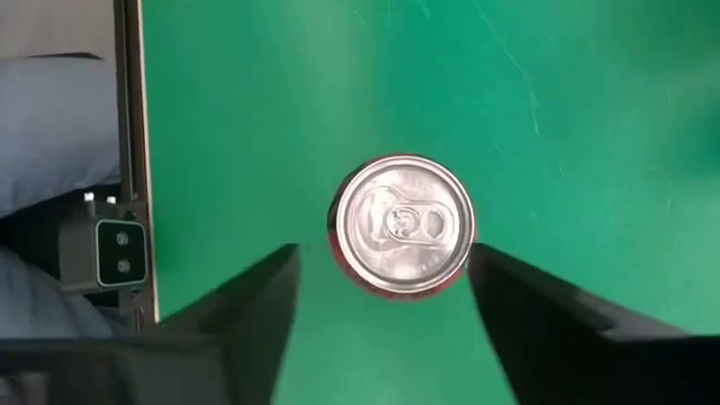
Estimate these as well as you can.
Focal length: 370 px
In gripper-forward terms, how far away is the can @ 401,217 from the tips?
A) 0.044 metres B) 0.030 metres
B) 0.030 metres
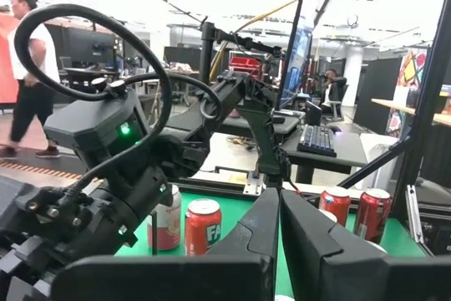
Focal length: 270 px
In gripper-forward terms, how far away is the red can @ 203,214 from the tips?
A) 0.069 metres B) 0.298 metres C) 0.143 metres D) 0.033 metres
B) 0.298 metres
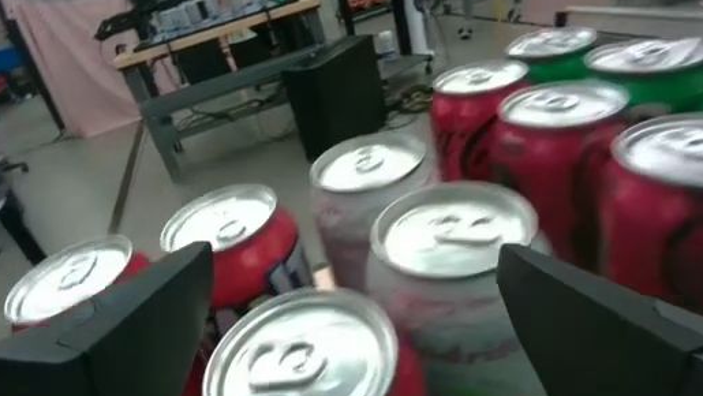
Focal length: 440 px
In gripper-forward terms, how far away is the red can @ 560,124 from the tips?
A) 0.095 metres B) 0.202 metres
A) 0.095 metres
